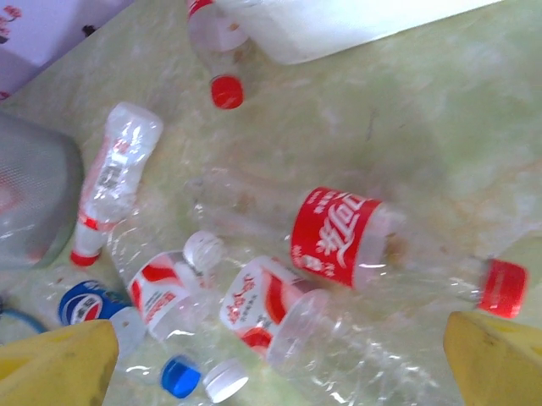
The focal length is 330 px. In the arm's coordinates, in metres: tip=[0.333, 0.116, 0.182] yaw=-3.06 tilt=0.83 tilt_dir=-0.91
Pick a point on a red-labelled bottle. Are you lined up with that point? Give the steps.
Red-labelled bottle: pixel (339, 237)
Going straight down, the gripper lands at: (400, 298)
Gap right in the picture ≈ -0.020 m
Gap up in the picture ≈ 0.040 m
Picture right, in the arm's axes = (cos(yaw), sin(yaw)) = (cos(-3.06), sin(-3.06)) = (-0.997, -0.082)
Picture up, in the arm's axes = (-sin(yaw), cos(yaw)) = (0.082, -0.997)
Move = gap right * picture right + gap up * picture up = -0.020 * (-0.997, -0.082) + 0.040 * (0.082, -0.997) = (0.023, -0.038) m
Goal = tip + move = (0.333, 0.116) + (0.023, -0.038) = (0.356, 0.078) m
Distance to move = sqrt(0.023^2 + (-0.038)^2) = 0.044 m
Lined up (within 0.02 m)? 0.044 >= 0.02, so no
